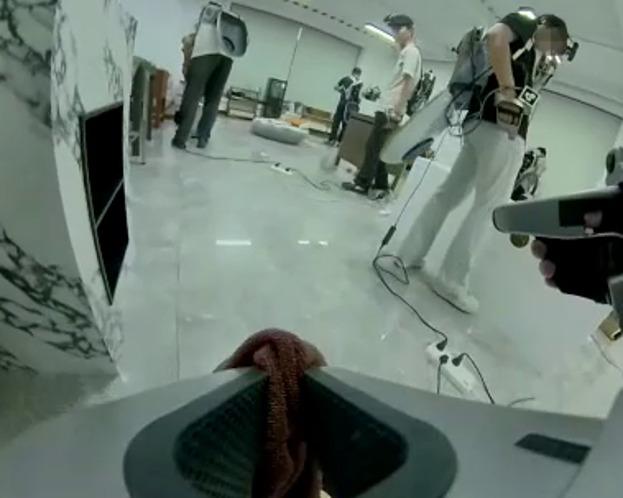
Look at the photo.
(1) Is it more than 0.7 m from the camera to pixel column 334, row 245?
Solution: yes
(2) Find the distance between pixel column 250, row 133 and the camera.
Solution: Estimated at 3.65 m.
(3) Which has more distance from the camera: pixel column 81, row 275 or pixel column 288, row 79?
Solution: Pixel column 288, row 79 is farther.
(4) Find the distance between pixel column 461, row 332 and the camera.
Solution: Looks like 1.08 m.
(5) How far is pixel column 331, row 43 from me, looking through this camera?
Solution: 4.46 m or so.
